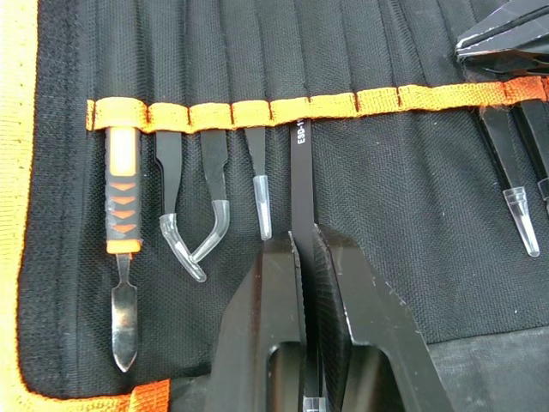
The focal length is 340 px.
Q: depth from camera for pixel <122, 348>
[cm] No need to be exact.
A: Approximately 10 cm
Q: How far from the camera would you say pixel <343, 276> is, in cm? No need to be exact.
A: Approximately 7 cm
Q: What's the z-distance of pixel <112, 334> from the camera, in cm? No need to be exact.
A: Approximately 10 cm
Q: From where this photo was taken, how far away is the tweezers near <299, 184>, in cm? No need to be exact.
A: Approximately 11 cm
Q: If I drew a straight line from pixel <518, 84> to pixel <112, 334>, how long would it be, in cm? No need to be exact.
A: Approximately 17 cm
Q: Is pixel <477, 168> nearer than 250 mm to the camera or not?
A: Yes
